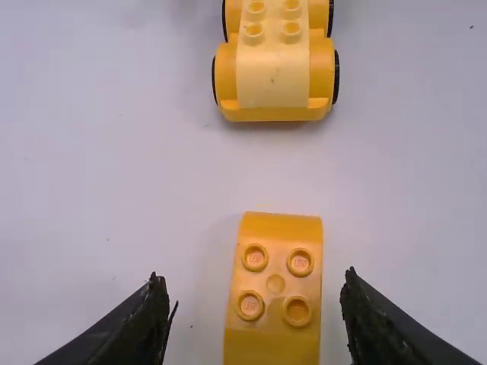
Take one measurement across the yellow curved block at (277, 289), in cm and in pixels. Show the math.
Actual size ≈ 3.1 cm
Opposite edges: (231, 288), (320, 291)
Apparent size = √((320 - 231)² + (291 - 288)²) = 89 px
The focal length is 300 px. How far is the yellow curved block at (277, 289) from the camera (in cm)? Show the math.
Depth = focal length × actual size / apparent size = 300 × 3.1 / 89 = 10.4 cm
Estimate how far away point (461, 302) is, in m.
0.113
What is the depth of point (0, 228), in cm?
14.9
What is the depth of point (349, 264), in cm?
12.4
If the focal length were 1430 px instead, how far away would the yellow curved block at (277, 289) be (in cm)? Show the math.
Depth = focal length × actual size / apparent size = 1430 × 3.1 / 89 = 49.8 cm
